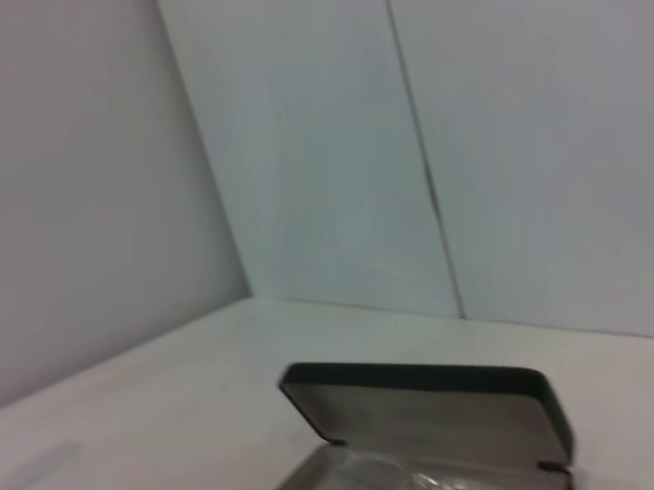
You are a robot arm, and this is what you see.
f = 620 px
How far does the raised lid near 429,409 lie from the point of view of this shot, in cm? Reply in plain English.
From the lens, the raised lid near 429,409 is about 33.0 cm away.

Which object lies further away from the lens, the spot at 425,42 or the spot at 494,379? Reply in plain English.
Checking the spot at 425,42 against the spot at 494,379, the farther from the camera turns out to be the spot at 425,42.

The spot at 77,96 and the spot at 425,42: distance, in cm? Reply in plain English.
As the crow flies, the spot at 77,96 to the spot at 425,42 is 45.6 cm.

Measure the straight-line distance from the spot at 494,379 to the raised lid near 429,409. I need it in cm. Reply in plain English.
The spot at 494,379 and the raised lid near 429,409 sit about 4.6 cm from each other.

Could you estimate how far the spot at 77,96 is from the camera, in cm? Reply in plain English.
The distance between the lens and the spot at 77,96 is 75.6 cm.

